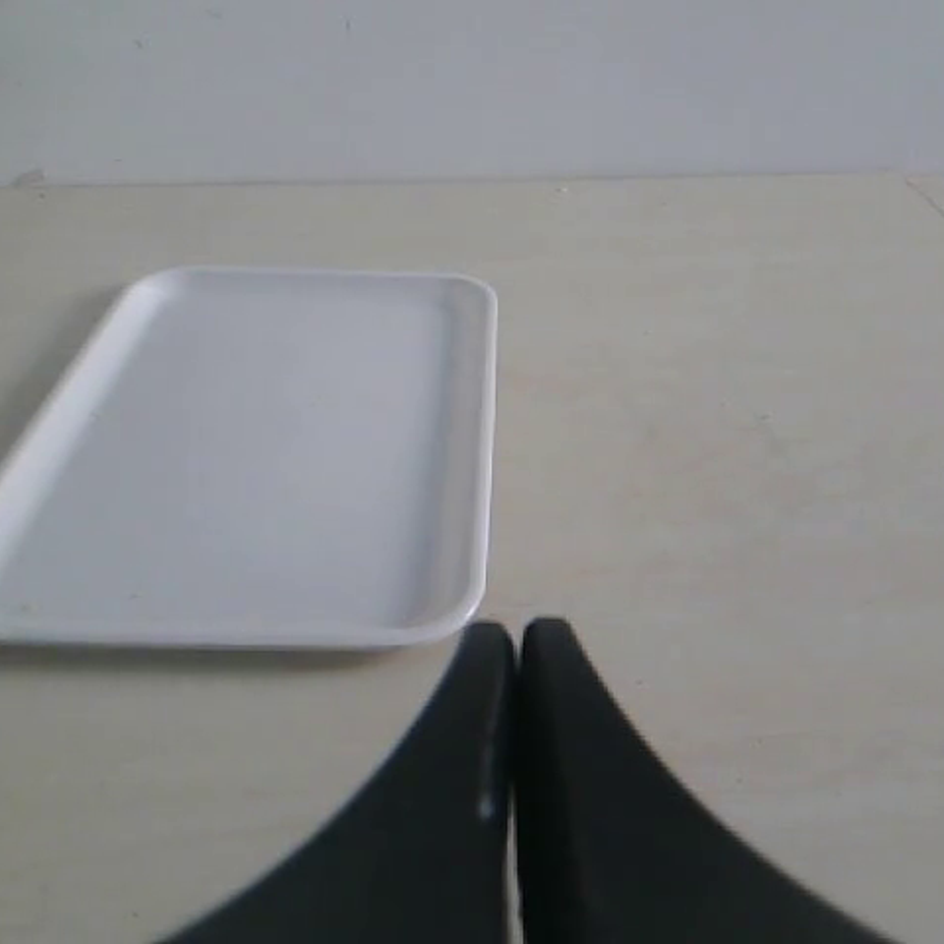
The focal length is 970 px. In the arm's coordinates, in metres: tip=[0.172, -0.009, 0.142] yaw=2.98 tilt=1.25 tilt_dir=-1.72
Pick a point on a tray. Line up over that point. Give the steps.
Tray: at (250, 471)
Where the gripper would land: below the picture
Gap right in the picture ~ -0.113 m
Gap up in the picture ~ 0.235 m
Picture right, in the arm's axes = (cos(yaw), sin(yaw)) = (cos(2.98), sin(2.98)) = (-0.987, 0.161)
Picture up, in the arm's axes = (-sin(yaw), cos(yaw)) = (-0.161, -0.987)
Move = gap right * picture right + gap up * picture up = -0.113 * (-0.987, 0.161) + 0.235 * (-0.161, -0.987) = (0.074, -0.250) m
New position = tip + move = (0.172, -0.009) + (0.074, -0.250) = (0.246, -0.259) m
Length of the move = sqrt(0.074**2 + (-0.250)**2) = 0.261 m
Already lined up (within 0.02 m)? 0.261 >= 0.02, so no
